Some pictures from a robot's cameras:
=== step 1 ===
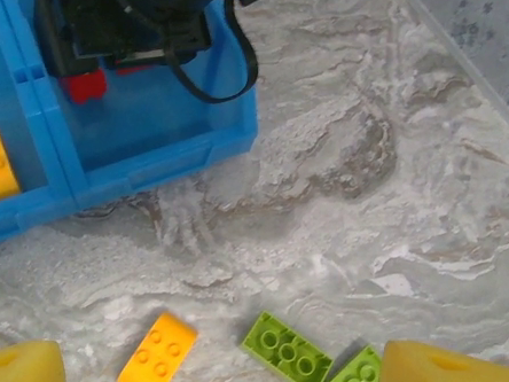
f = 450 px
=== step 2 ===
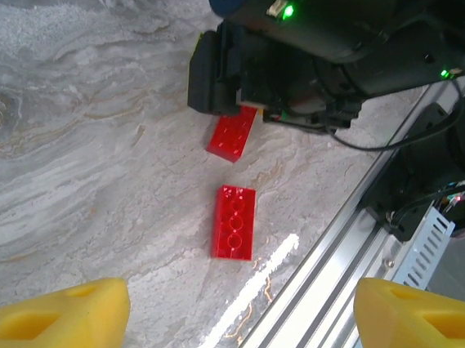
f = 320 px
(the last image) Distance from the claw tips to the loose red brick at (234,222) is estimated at 18.9 centimetres.
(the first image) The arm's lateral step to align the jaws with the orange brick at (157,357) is 4.4 centimetres to the left.
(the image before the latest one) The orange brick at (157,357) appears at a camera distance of 32.0 centimetres.
